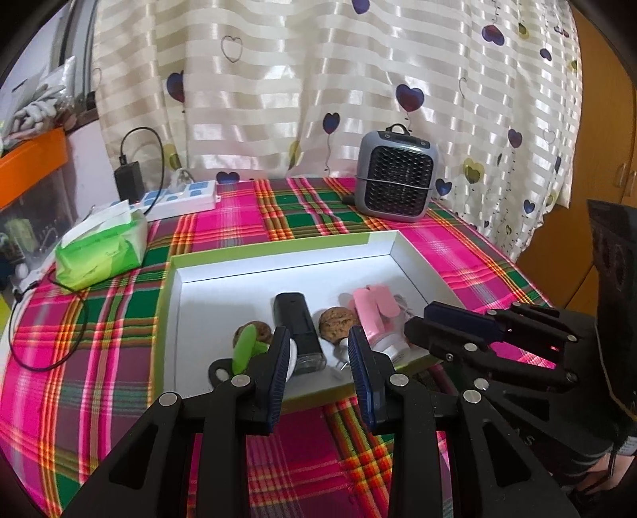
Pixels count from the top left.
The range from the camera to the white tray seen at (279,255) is 23.9 cm.
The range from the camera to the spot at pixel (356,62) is 32.3 cm.
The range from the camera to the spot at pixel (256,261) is 23.5 cm.
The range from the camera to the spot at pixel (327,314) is 18.5 cm.
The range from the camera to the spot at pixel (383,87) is 38.7 cm.
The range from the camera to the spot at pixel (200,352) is 17.0 cm.
